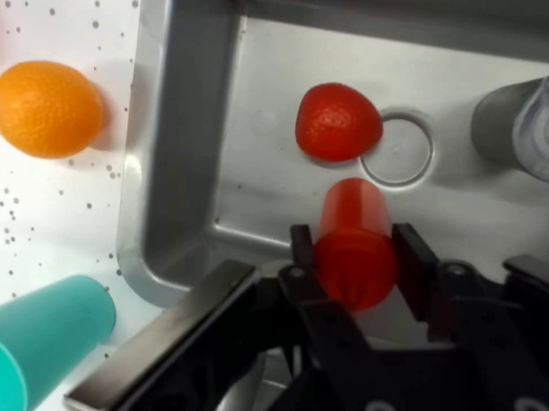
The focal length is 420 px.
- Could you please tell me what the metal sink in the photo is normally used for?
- A sink is normally used for washing things such as dishes, food or hands.
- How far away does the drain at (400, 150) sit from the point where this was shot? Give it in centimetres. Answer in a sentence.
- The camera is separated from the drain at (400, 150) by 24.2 cm.
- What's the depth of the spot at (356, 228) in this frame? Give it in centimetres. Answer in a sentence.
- Looking through the camera, the spot at (356, 228) is about 15.3 cm away.
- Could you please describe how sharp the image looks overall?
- Slightly soft and blurry
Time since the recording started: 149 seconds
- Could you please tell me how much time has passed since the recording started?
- 149 seconds have passed since the recording started.
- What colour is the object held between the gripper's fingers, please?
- Red
